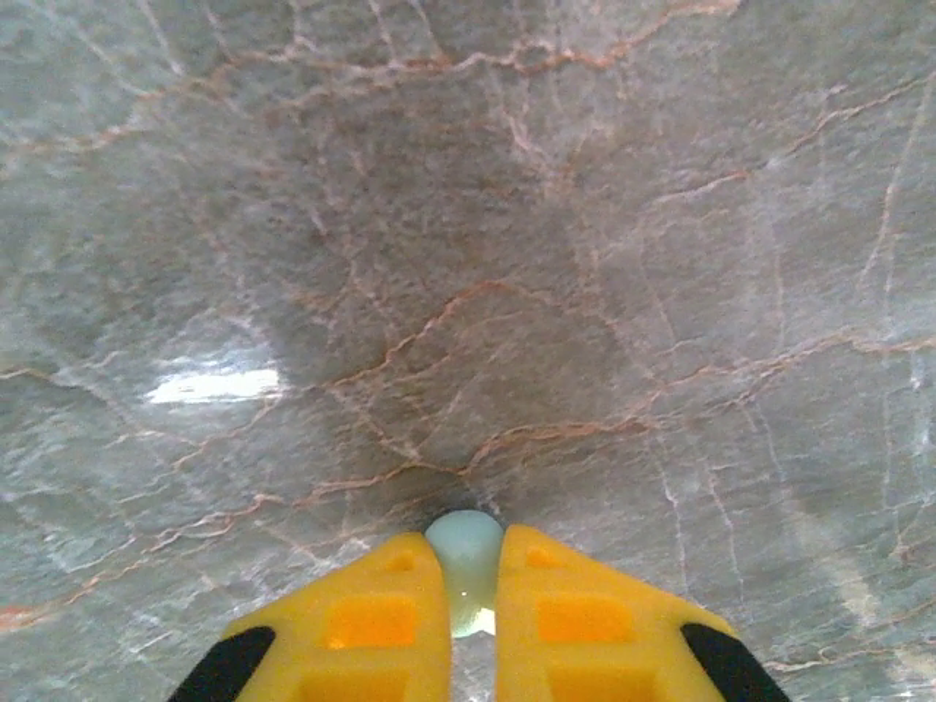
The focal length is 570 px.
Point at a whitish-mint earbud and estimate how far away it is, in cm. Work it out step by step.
Pixel: (465, 540)
Edge pixels: (457, 511), (487, 612)
Apparent size = √((487 - 457)² + (612 - 511)²) = 105 px
True size ≈ 1.7 cm
Distance from the camera = focal length × true size / apparent size = 570 × 1.7 / 105 = 9.2 cm
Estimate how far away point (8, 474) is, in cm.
8.6
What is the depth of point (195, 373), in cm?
8.0
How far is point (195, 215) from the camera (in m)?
0.07
